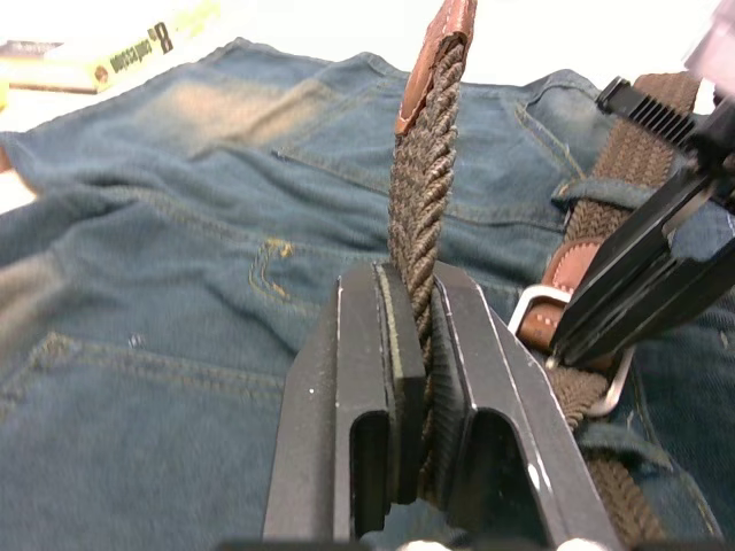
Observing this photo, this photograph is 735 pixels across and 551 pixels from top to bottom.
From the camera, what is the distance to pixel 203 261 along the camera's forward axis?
0.804ft

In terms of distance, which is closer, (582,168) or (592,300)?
(592,300)

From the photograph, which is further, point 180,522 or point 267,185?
point 267,185

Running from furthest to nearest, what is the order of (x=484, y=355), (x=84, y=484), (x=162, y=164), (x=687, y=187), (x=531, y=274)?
(x=162, y=164), (x=531, y=274), (x=84, y=484), (x=687, y=187), (x=484, y=355)

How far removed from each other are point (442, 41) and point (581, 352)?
124 millimetres

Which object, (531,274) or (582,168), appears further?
(582,168)

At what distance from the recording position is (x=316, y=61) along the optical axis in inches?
18.08

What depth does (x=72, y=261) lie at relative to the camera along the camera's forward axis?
240mm

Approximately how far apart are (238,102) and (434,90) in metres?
0.36

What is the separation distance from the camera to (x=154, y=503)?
0.16m

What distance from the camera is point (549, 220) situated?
0.776 feet

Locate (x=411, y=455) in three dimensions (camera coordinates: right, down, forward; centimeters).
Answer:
(0.7, 2.7, 6.6)

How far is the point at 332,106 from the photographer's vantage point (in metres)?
0.38

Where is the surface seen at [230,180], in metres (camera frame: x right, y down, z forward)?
(-0.088, -0.061, 0.297)

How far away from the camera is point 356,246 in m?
0.24

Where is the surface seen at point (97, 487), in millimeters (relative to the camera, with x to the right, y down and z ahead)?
(-99, 79, 165)

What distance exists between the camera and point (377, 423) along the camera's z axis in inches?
2.28

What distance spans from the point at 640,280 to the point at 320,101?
308 millimetres

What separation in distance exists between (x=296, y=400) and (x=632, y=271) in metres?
0.13

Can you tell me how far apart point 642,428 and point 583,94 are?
9.27 inches

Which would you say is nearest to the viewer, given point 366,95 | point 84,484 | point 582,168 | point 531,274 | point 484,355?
point 484,355

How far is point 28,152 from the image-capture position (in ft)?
1.16

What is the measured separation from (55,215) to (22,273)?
0.05 meters
